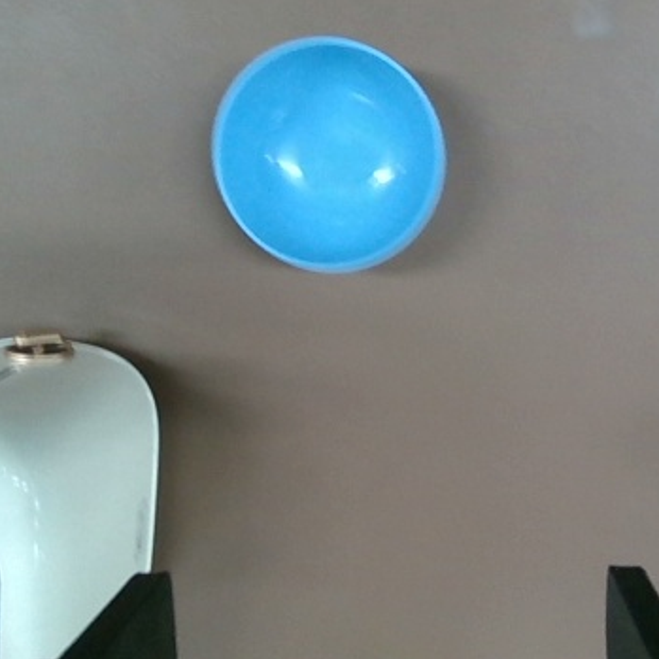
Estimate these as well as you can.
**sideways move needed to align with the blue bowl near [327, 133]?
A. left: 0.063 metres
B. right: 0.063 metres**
A

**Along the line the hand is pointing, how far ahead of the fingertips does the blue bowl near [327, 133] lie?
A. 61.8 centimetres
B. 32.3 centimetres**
B

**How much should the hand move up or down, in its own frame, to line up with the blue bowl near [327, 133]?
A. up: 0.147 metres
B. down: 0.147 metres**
A

